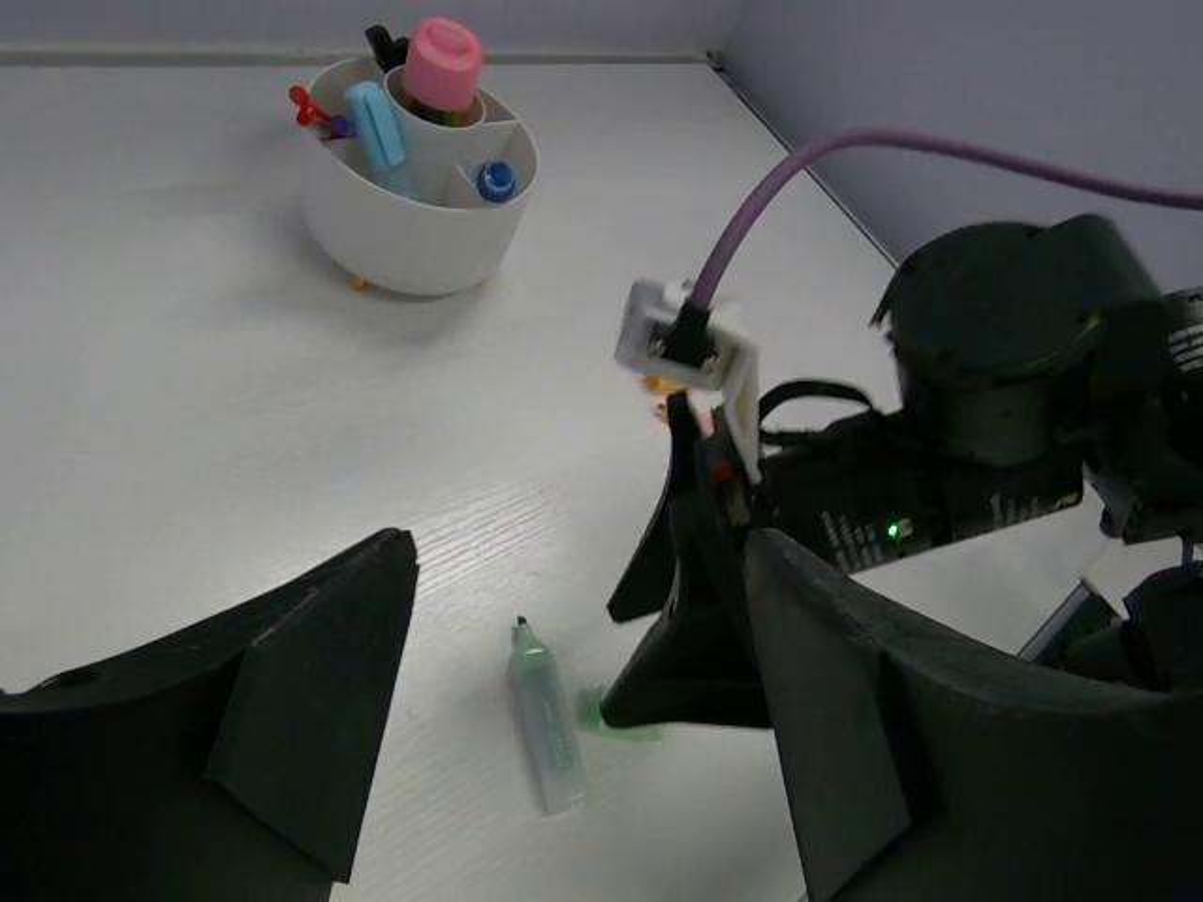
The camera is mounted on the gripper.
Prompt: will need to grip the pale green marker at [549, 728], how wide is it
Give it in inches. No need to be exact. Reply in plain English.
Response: The pale green marker at [549, 728] has a width of 1 inch.

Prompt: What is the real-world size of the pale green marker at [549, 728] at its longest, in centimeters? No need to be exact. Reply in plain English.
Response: The estimate for the length of the pale green marker at [549, 728] is 10 centimeters.

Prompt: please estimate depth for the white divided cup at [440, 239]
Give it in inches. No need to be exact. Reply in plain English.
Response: The white divided cup at [440, 239] lies at roughly 18 inches from the camera.

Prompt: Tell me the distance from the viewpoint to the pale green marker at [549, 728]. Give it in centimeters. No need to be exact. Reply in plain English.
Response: The distance from the camera to the pale green marker at [549, 728] is 38 centimeters.

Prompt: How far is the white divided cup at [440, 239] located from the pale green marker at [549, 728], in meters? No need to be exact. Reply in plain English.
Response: The 3D distance between the white divided cup at [440, 239] and the pale green marker at [549, 728] comes to 0.30 meters.

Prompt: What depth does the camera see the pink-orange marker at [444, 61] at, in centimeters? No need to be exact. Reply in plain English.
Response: Measured from the camera, the pink-orange marker at [444, 61] is 42 centimeters away.

